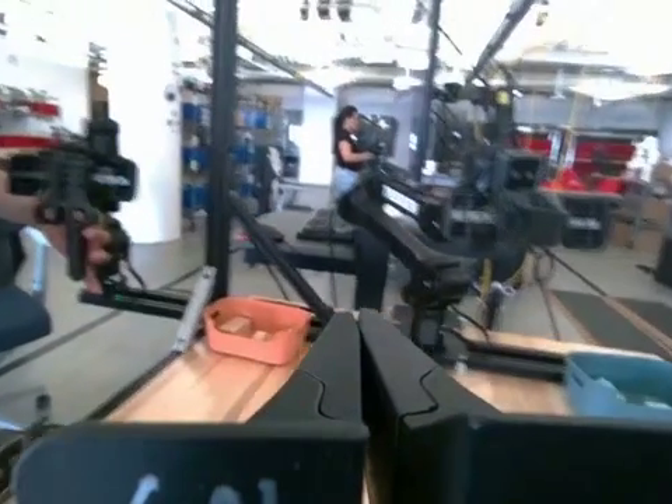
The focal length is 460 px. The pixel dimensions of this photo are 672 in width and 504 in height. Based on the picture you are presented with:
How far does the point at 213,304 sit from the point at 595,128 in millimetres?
4545

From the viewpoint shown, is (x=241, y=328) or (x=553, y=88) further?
(x=553, y=88)

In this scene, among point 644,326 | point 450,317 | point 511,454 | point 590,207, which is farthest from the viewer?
point 644,326

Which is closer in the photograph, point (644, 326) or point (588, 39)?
point (644, 326)

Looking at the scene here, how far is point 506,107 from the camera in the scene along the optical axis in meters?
1.361

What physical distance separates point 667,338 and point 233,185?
326.8cm

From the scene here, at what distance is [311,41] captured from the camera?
4.363m

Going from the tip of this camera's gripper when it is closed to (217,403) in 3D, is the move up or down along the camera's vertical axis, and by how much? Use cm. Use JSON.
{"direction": "down", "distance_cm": 17.7}

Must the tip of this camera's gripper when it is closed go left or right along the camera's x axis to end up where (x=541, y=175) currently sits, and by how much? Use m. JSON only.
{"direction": "right", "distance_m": 0.242}

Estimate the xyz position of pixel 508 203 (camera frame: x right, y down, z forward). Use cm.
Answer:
(19.7, -5.5, 53.4)

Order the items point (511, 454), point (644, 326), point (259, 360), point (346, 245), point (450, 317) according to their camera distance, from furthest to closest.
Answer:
point (644, 326)
point (346, 245)
point (450, 317)
point (259, 360)
point (511, 454)

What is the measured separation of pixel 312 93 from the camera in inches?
172.88

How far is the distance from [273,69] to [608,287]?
365.4 cm

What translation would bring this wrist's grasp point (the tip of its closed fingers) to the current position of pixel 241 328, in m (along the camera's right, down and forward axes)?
(-0.161, 0.108, 0.634)

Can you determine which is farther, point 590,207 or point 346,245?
point 346,245

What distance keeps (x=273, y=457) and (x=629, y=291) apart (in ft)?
15.266

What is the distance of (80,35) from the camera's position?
406.1 cm

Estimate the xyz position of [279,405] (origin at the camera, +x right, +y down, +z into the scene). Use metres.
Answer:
(-0.008, 0.021, 0.062)

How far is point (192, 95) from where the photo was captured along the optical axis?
4.655 m

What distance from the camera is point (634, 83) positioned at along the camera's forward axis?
4170 millimetres

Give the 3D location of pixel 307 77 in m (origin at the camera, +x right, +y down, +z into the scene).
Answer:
(-0.289, -1.704, 4.419)

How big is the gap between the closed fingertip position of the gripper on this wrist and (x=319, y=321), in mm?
687

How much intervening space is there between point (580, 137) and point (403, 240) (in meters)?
4.267

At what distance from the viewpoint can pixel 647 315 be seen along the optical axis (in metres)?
3.402

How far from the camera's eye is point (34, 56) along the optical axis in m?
4.155

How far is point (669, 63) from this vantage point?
4079 millimetres

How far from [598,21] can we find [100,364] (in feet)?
15.326
